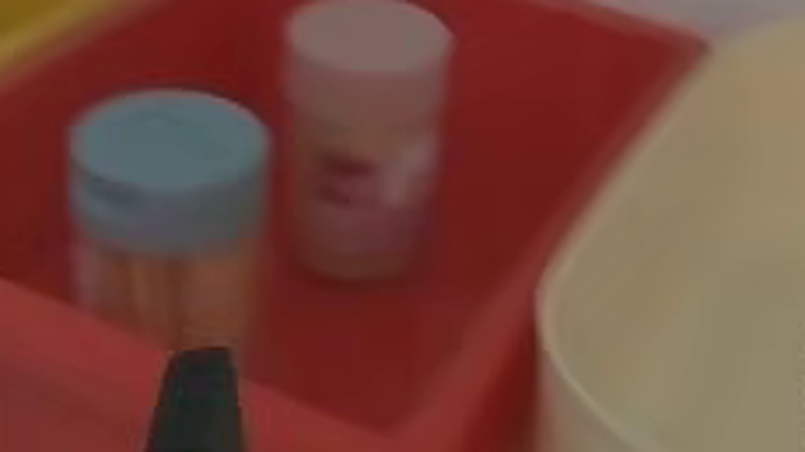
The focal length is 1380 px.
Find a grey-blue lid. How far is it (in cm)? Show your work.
Location: (169, 159)
Opposite edges: (71, 173), (267, 173)
Apparent span = 267 − 71 = 196 px
True span ≈ 4.6 cm
Distance = focal length × true span / apparent span = 1380 × 4.6 / 196 = 32.4 cm
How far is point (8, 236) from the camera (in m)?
0.402
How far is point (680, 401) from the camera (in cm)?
40.2
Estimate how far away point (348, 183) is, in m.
0.413
